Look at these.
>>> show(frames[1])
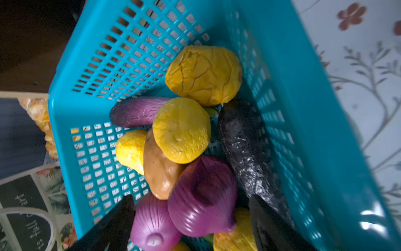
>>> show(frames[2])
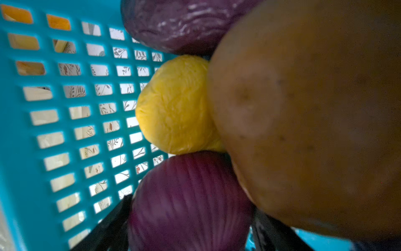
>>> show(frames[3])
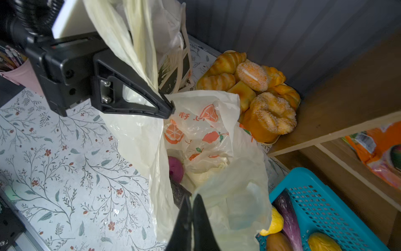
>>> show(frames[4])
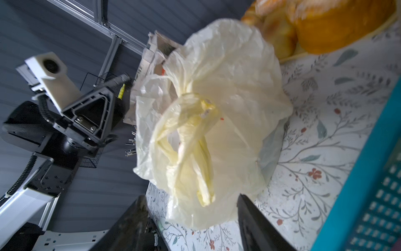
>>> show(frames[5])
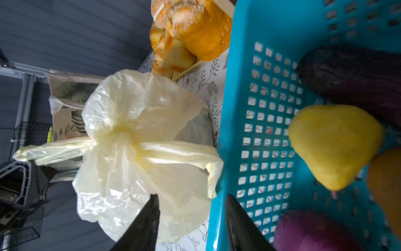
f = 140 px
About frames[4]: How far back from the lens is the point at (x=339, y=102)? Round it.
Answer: Around 9 inches.
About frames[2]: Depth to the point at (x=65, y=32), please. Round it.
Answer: I'd estimate 3 inches.
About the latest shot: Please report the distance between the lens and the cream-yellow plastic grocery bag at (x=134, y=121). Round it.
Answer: Maybe 7 inches.
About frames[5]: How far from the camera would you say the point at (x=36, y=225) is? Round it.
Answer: Somewhere near 22 inches.
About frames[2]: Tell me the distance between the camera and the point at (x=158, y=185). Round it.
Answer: Depth: 3 inches.
